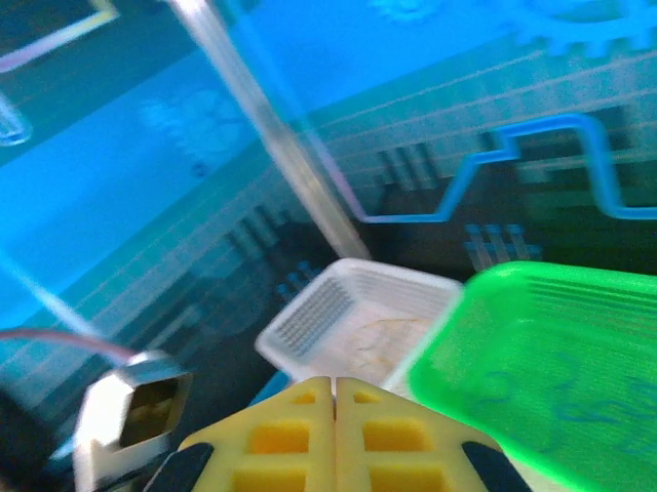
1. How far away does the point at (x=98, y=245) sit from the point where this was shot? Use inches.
25.9
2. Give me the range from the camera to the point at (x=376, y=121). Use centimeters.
65.8
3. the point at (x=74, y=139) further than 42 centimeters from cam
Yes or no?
yes
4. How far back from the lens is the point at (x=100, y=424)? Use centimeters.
23.9
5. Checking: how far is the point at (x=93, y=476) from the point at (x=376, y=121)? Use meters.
0.586
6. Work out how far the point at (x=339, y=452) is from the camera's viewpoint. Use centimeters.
6.2
